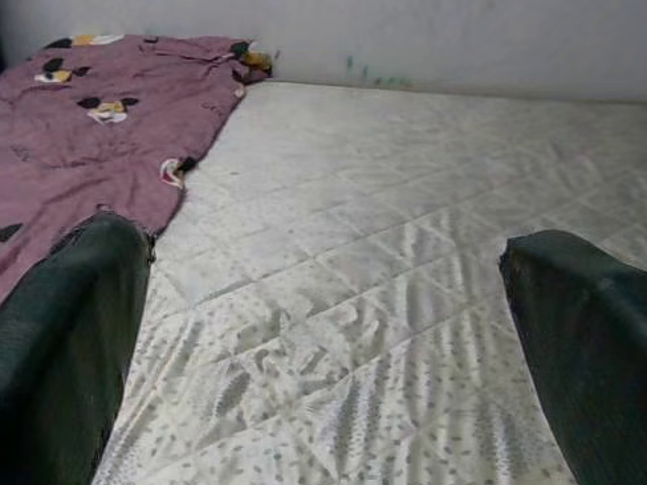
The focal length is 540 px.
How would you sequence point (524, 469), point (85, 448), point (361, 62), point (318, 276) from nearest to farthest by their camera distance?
point (85, 448) < point (524, 469) < point (318, 276) < point (361, 62)

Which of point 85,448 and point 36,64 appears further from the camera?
point 36,64

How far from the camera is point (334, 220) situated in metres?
0.857

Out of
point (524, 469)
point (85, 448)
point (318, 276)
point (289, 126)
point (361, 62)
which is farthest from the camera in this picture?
point (361, 62)

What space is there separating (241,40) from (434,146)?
0.581 metres

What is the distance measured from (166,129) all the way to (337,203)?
404mm

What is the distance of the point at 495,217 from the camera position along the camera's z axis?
0.882m

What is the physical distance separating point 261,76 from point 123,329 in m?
1.343

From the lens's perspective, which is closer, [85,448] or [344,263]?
[85,448]

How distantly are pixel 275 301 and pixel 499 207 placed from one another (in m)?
0.427

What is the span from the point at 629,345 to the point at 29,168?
3.371 ft

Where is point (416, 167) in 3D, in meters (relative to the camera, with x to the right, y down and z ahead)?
(0.169, -0.137, 1.009)

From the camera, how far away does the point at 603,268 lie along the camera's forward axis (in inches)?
3.23

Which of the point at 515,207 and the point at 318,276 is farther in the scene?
the point at 515,207

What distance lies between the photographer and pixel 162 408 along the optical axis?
0.558 m

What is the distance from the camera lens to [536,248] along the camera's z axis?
3.83 inches

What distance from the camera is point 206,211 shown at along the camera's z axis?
2.840 feet

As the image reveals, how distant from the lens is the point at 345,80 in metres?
1.369

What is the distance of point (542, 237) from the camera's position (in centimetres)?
10.1

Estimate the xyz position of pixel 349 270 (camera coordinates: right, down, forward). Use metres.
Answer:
(0.034, 0.039, 0.754)

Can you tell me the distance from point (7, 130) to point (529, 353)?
46.46 inches

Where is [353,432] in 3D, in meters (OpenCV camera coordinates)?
(0.028, 0.187, 0.547)

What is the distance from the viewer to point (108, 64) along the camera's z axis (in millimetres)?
1272
